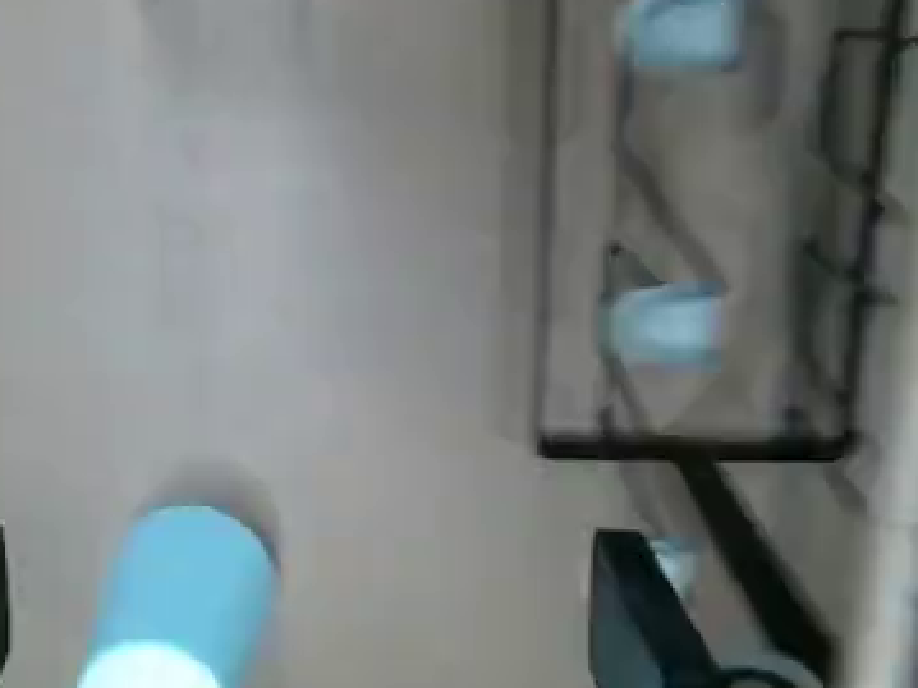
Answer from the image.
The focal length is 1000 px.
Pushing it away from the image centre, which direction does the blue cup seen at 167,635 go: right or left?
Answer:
left
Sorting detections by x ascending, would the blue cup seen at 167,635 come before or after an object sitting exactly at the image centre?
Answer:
before
